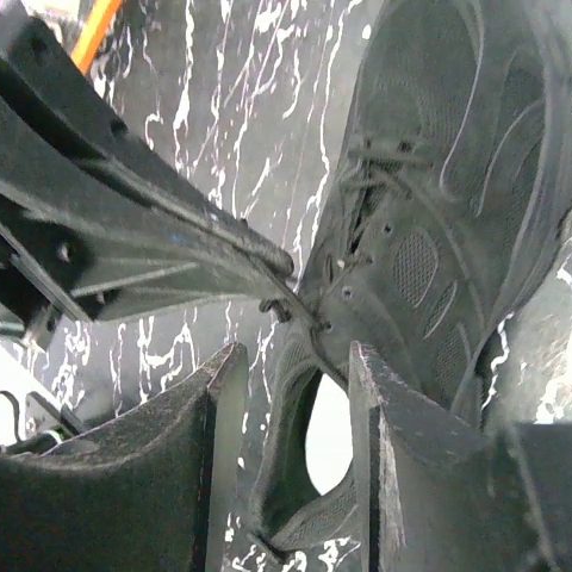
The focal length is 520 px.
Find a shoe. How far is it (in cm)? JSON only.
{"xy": [449, 203], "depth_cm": 20.7}
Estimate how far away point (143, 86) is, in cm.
42.5
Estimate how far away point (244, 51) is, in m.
0.352
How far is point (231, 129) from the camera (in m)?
0.368
